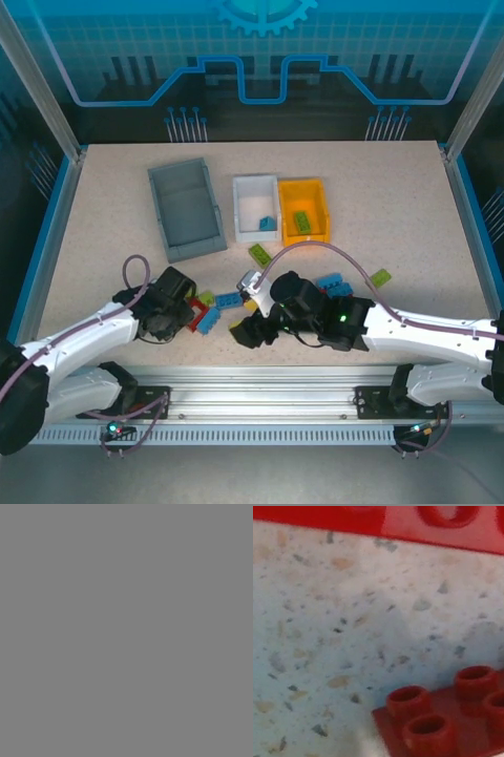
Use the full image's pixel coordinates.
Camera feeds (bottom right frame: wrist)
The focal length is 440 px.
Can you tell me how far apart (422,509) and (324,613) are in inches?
1.27

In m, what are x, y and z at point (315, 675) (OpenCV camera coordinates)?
(-0.014, 0.010, 0.097)

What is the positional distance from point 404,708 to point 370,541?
36 millimetres

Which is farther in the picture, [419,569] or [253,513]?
[419,569]

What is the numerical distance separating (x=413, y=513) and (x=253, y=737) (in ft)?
0.195

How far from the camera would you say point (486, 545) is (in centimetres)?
7.8

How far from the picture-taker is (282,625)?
94 mm

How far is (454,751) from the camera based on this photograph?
76 mm

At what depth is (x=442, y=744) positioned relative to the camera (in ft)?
0.246

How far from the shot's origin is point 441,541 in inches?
3.01

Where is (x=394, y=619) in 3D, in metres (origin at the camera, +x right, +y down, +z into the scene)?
(0.004, -0.003, 0.098)

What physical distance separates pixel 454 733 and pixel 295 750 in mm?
41

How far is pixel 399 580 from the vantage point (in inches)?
3.78

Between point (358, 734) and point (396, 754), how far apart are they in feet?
0.078

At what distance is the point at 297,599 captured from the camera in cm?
9.3

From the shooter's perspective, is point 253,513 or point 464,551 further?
point 464,551

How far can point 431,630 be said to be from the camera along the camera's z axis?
0.328ft

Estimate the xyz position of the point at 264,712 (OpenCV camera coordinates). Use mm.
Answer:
(-25, 18, 97)

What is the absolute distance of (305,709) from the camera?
9.8 centimetres

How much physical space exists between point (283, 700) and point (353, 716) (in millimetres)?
16
